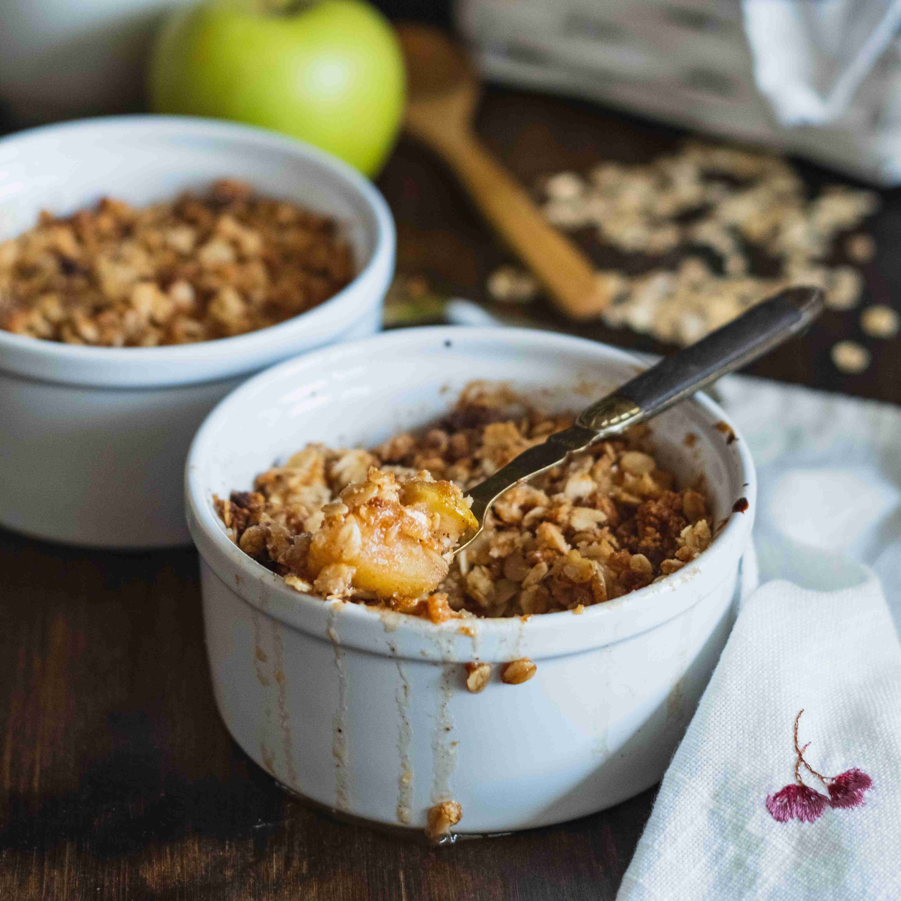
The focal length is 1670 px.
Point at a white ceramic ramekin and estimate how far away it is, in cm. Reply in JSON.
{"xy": [406, 670], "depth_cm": 26.9}
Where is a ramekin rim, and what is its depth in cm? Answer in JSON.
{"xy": [419, 622], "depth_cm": 26.5}
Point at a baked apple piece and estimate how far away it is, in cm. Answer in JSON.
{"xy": [391, 535], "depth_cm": 27.8}
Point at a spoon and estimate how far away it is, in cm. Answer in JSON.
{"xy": [657, 390], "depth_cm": 31.4}
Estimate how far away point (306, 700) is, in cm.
28.1
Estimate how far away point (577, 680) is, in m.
0.273
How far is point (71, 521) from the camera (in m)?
0.350
